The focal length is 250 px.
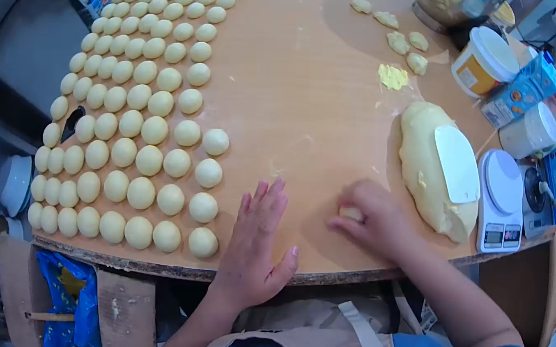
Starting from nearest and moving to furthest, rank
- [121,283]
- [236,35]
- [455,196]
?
[455,196]
[121,283]
[236,35]

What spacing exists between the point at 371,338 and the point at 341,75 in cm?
39.5

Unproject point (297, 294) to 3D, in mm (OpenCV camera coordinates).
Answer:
(29, 199, 379)

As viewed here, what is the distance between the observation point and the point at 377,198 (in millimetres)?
284

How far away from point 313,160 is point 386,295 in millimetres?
273

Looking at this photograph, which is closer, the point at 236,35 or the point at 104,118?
the point at 104,118

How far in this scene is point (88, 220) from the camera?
305mm

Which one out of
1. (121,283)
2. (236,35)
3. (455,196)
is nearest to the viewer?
(455,196)

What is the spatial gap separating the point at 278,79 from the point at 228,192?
0.199 metres

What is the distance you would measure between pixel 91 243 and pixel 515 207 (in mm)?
757

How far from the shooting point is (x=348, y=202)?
0.302m

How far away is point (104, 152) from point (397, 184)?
46.9cm

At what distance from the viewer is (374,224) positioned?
0.941 feet

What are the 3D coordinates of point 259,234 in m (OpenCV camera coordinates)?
(-0.019, 0.061, 0.249)

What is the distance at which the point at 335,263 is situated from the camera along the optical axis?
12.62 inches

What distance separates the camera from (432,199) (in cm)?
31.2

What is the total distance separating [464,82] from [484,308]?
44.7 centimetres

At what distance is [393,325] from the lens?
295mm

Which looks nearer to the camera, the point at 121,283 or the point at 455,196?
the point at 455,196

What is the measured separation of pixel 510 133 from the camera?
0.361m

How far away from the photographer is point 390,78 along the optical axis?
0.409m

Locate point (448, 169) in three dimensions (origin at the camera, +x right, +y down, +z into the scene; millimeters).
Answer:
(244, -6, 303)
